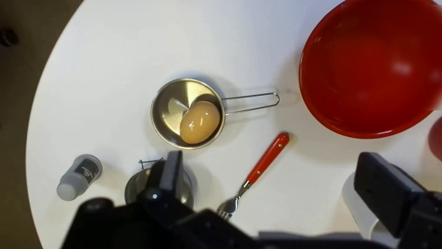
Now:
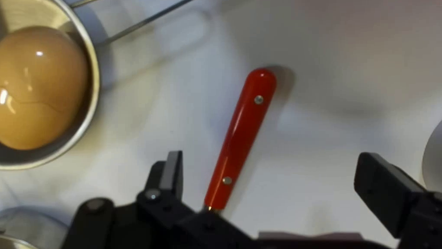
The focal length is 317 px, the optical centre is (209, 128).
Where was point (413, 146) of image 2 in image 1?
[340, 179]
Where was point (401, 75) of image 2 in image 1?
[341, 149]
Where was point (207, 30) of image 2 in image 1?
[267, 113]
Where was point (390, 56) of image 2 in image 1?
[339, 141]
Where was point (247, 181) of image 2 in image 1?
[266, 174]
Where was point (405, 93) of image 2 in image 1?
[342, 157]
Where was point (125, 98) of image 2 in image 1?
[226, 129]
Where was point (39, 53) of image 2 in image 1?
[207, 113]
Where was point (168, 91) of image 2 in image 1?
[244, 131]
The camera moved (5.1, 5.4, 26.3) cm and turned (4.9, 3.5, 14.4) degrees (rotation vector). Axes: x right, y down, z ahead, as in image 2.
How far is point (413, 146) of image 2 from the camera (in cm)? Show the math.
Match in image 1: (340, 179)
Lens distortion: small
With the camera's turn undone = (340, 179) rotated by (-4.9, -3.5, -14.4) degrees = (331, 174)
Shift in x = 331 - 413 = -82 px
Pixels from centre = 331 - 209 = 122 px
Depth = (focal length · move right - pixels from centre · move ahead) / shift = (317 · 5.1 - 122 · 26.3) / (-82) = (1616.7 - 3208.6) / (-82) = -1591.9 / (-82) = 19.4 cm
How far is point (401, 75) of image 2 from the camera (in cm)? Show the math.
Match in image 1: (341, 149)
Lens distortion: small
With the camera's turn undone = (341, 149) rotated by (-4.9, -3.5, -14.4) degrees = (324, 145)
Shift in x = 324 - 401 = -77 px
Pixels from centre = 324 - 209 = 115 px
Depth = (focal length · move right - pixels from centre · move ahead) / shift = (317 · 5.1 - 115 · 26.3) / (-77) = (1616.7 - 3024.5) / (-77) = -1407.8 / (-77) = 18.3 cm
